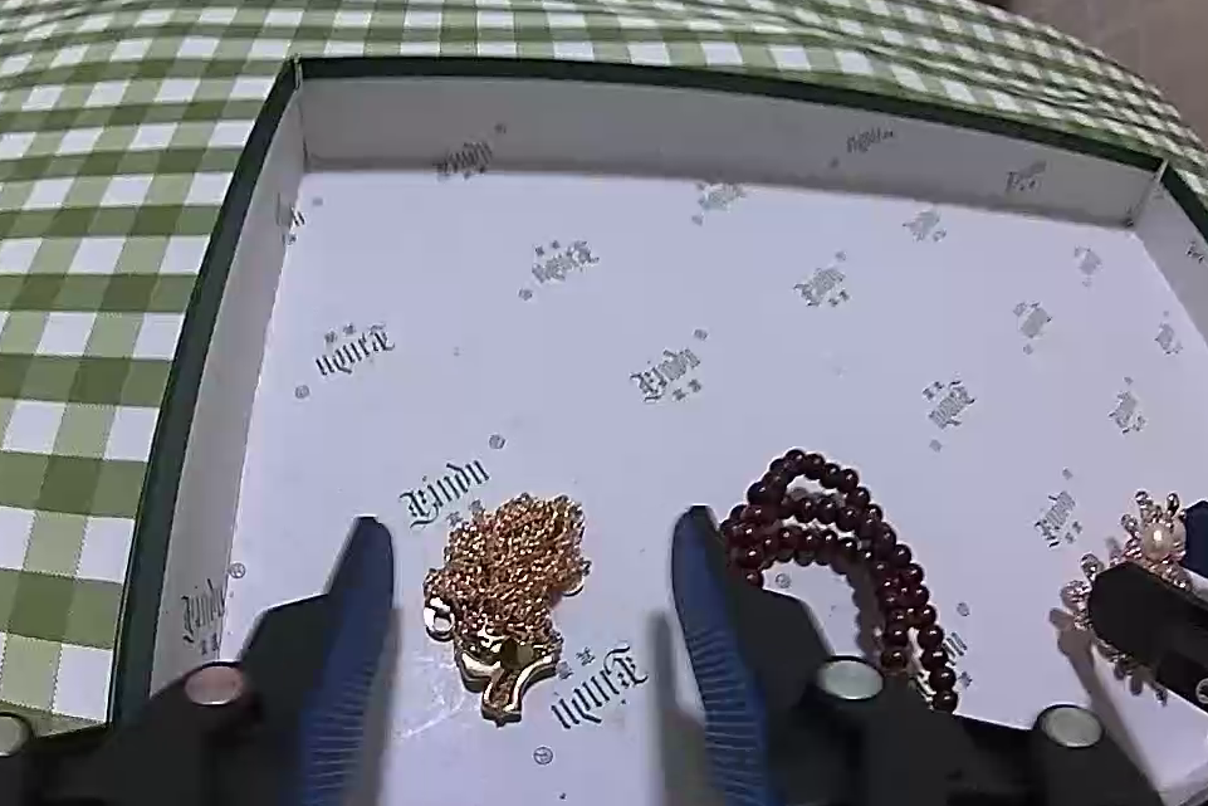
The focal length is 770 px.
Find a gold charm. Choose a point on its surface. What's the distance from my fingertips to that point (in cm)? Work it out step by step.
Where the fingertips would meet: at (534, 544), depth ≈ 13.1 cm
Gold charm: at (513, 560), depth ≈ 13.7 cm
Forward = object depth − fingertip depth = 13.7 − 13.1 = 0.6 cm
Right of the fingertips ≈ -0.4 cm
Down from the fingertips ≈ 0.5 cm
Distance = √(forward² + right² + down²) = √(0.6² + (-0.4)² + 0.5²) = 0.9 cm
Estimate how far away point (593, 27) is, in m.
0.29
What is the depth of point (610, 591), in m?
0.14
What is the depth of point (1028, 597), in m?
0.14
